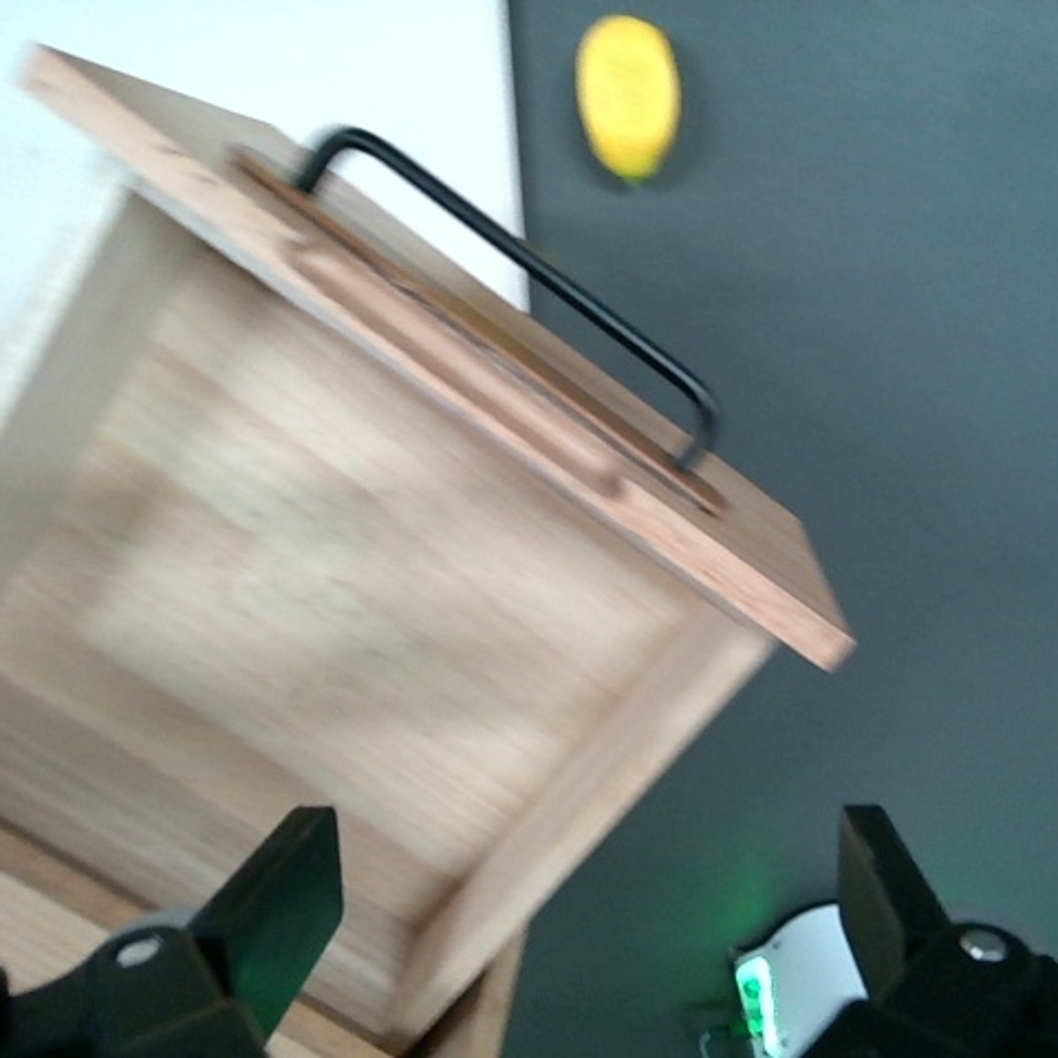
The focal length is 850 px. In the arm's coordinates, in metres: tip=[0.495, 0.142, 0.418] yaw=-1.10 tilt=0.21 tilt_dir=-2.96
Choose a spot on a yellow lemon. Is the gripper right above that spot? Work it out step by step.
Yellow lemon: pixel (627, 71)
Spot straight below the gripper: (660, 397)
Error right in the image ~ -0.014 m
Error up in the image ~ 0.188 m
Image right, in the arm's axes = (cos(yaw), sin(yaw)) = (cos(-1.10), sin(-1.10)) = (0.454, -0.891)
Image up, in the arm's axes = (-sin(yaw), cos(yaw)) = (0.891, 0.454)
Move = error right * image right + error up * image up = -0.014 * (0.454, -0.891) + 0.188 * (0.891, 0.454) = (0.161, 0.098) m
New position = tip + move = (0.495, 0.142) + (0.161, 0.098) = (0.656, 0.240) m
Distance to move = sqrt(0.161**2 + 0.098**2) = 0.188 m
Lined up (within 0.02 m)? 0.188 >= 0.02, so no
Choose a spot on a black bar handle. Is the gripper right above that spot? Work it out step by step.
Black bar handle: pixel (347, 137)
Spot straight below the gripper: (660, 397)
Error right in the image ~ -0.094 m
Error up in the image ~ 0.134 m
Image right, in the arm's axes = (cos(yaw), sin(yaw)) = (cos(-1.10), sin(-1.10)) = (0.454, -0.891)
Image up, in the arm's axes = (-sin(yaw), cos(yaw)) = (0.891, 0.454)
Move = error right * image right + error up * image up = -0.094 * (0.454, -0.891) + 0.134 * (0.891, 0.454) = (0.077, 0.145) m
New position = tip + move = (0.495, 0.142) + (0.077, 0.145) = (0.572, 0.287) m
Distance to move = sqrt(0.077**2 + 0.145**2) = 0.164 m
Lined up (within 0.02 m)? 0.164 >= 0.02, so no
